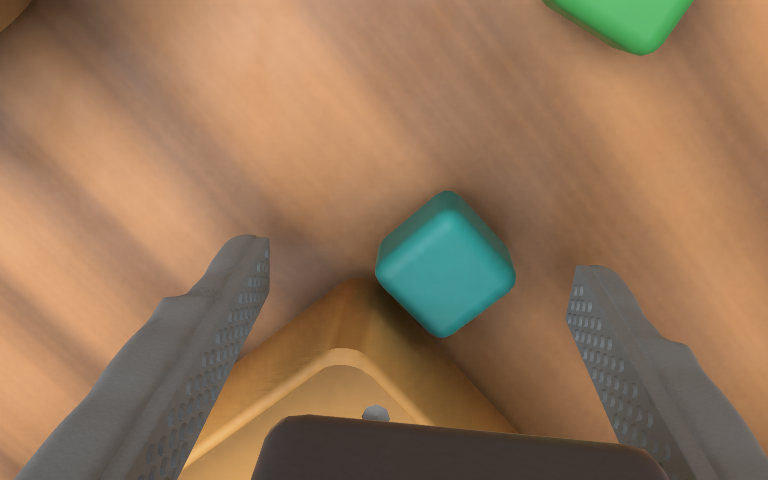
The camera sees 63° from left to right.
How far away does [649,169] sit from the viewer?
17.3 centimetres

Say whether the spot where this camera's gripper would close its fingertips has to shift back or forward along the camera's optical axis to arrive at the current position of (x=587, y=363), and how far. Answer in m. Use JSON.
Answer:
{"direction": "back", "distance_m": 0.021}

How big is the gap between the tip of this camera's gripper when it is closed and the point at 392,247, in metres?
0.01

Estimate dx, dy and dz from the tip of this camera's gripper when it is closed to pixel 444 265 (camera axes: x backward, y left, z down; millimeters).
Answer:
(6, -6, -4)

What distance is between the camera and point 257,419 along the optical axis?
0.21m

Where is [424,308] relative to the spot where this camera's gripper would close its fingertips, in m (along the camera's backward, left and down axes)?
(0.001, -0.001, 0.008)

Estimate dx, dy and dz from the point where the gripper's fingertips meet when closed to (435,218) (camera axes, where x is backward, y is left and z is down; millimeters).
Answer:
(8, -4, -16)

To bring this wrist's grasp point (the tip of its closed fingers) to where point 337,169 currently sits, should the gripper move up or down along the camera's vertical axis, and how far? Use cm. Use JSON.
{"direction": "up", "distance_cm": 3.1}

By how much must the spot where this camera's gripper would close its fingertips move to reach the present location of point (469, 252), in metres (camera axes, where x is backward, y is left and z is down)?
(0.008, -0.012, -0.007)

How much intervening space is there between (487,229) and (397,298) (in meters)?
0.03

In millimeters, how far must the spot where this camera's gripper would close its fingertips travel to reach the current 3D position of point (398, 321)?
18

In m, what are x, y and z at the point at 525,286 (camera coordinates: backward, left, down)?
(-0.189, -0.043, 0.014)

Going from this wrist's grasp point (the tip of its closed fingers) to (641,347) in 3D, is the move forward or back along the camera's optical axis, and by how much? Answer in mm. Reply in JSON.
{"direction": "back", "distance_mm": 43}

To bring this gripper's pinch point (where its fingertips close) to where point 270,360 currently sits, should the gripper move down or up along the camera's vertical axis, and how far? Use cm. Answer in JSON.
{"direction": "down", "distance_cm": 2.4}

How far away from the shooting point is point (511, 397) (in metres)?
0.20

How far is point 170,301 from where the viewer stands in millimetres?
128

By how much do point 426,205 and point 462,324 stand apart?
0.03 m

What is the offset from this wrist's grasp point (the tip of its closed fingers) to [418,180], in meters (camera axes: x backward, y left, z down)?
(-0.010, 0.000, -0.027)

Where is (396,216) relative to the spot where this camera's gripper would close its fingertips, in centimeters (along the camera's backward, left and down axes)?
(-1.5, 0.6, -1.7)

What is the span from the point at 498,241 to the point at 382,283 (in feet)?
0.12
